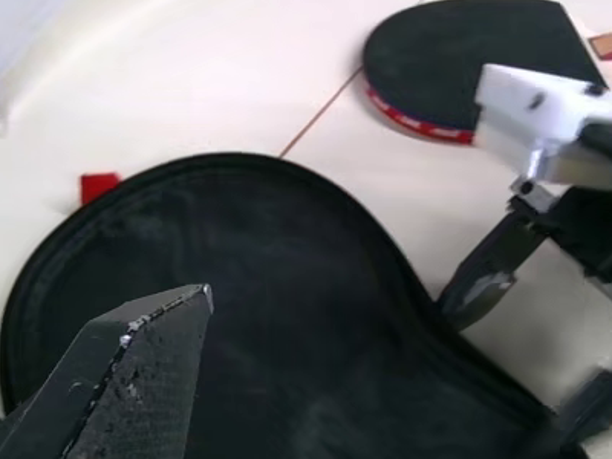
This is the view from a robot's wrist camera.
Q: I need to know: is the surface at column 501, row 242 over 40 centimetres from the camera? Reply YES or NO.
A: NO
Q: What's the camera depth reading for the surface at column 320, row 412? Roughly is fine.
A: Somewhere near 23 centimetres.
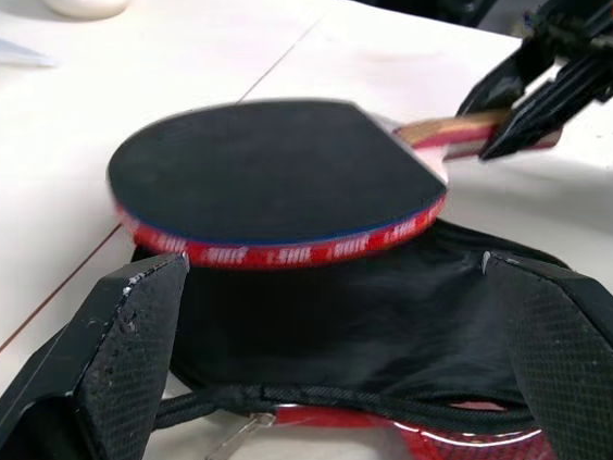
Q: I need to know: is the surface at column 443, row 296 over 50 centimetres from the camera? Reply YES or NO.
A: NO
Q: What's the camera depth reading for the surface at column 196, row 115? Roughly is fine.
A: Somewhere near 23 centimetres.
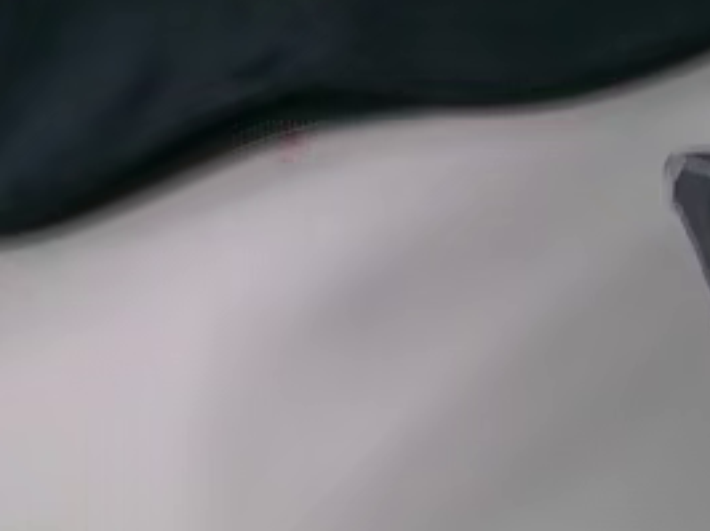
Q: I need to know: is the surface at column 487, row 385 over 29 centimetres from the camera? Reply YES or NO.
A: NO
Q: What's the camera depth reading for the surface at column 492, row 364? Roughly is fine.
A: Somewhere near 18 centimetres.
